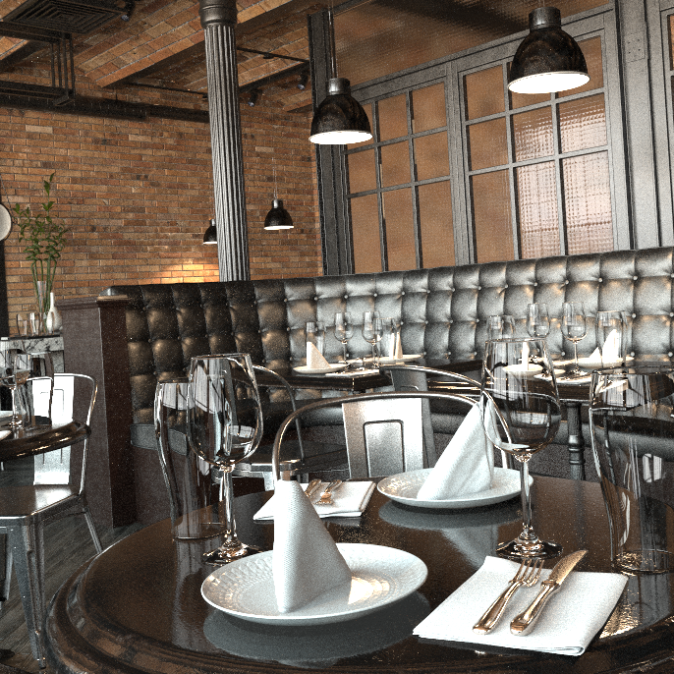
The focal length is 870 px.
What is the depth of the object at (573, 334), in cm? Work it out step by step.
Edge pixels: (573, 302), (573, 378)
Real size ≈ 26.1 cm
Size in the image = 378 - 302 = 76 px
Depth = focal length * real size / size in the image = 870 * 26.1 / 76 = 298.8 cm
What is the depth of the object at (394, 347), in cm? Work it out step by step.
Edge pixels: (373, 357), (421, 357)
Real size ≈ 22.4 cm
Size in the image = 421 - 373 = 48 px
Depth = focal length * real size / size in the image = 870 * 22.4 / 48 = 406.0 cm
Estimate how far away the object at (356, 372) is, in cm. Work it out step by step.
Edge pixels: (324, 372), (380, 372)
Real size ≈ 22.9 cm
Size in the image = 380 - 324 = 56 px
Depth = focal length * real size / size in the image = 870 * 22.9 / 56 = 355.8 cm
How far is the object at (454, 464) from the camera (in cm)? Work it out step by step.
Edge pixels: (380, 492), (489, 404)
Real size ≈ 20.9 cm
Size in the image = sqrt((489 - 380)^2 + (492 - 404)^2) = 140 px
Depth = focal length * real size / size in the image = 870 * 20.9 / 140 = 129.9 cm
